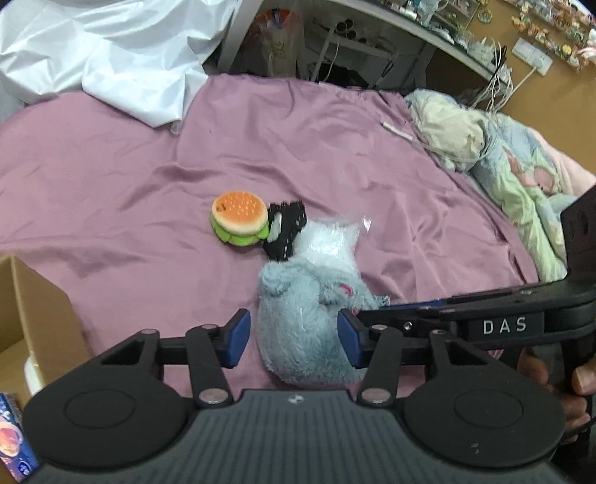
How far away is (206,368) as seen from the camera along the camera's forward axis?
7.1 centimetres

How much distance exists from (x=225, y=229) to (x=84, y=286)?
14.2cm

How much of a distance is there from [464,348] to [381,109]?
0.572 m

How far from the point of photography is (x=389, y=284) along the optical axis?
246 millimetres

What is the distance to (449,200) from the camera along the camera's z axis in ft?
1.286

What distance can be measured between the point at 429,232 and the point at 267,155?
0.779ft

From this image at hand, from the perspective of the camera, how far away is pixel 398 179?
1.307ft

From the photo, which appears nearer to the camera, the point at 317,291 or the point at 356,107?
the point at 317,291

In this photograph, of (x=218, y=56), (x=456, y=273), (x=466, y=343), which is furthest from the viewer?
(x=218, y=56)

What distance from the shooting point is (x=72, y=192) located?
235 millimetres

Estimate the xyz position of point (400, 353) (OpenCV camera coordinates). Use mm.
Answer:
(34, 33, 80)

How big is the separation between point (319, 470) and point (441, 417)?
3.0cm

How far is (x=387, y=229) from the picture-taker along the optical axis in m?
0.304

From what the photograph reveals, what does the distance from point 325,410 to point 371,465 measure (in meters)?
0.018

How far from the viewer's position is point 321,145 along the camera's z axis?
37.7cm

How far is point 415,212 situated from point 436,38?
0.558m

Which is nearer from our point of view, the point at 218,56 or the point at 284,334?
the point at 284,334

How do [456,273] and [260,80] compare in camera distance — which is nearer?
[456,273]

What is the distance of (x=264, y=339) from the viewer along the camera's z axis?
0.186 meters

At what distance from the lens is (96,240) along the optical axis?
214 mm

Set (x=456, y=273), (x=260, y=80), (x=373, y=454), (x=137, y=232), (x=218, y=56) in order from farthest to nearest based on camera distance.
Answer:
(x=218, y=56) > (x=260, y=80) > (x=456, y=273) > (x=137, y=232) > (x=373, y=454)

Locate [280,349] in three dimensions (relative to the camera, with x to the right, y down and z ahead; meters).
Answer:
(-0.009, 0.065, 0.171)

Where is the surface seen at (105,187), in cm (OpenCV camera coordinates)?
(-21.1, -6.8, 25.1)
